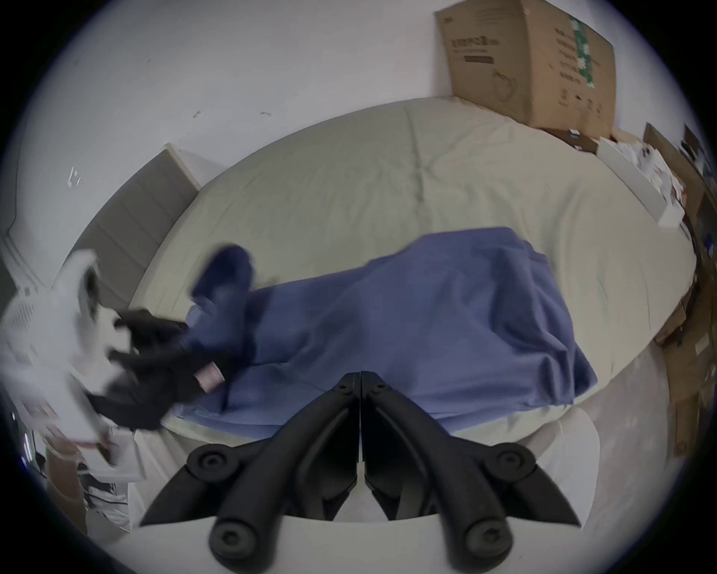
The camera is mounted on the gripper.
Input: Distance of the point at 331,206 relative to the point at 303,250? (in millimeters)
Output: Roughly 93 mm in a straight line.
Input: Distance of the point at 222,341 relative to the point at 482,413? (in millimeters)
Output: Roughly 221 mm in a straight line.
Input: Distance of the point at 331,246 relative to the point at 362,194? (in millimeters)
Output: Roughly 116 mm in a straight line.
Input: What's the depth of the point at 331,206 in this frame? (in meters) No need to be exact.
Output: 0.32 m from the camera.
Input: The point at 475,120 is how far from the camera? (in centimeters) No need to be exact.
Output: 42 cm, roughly.
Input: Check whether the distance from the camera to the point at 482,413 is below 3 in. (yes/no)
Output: No
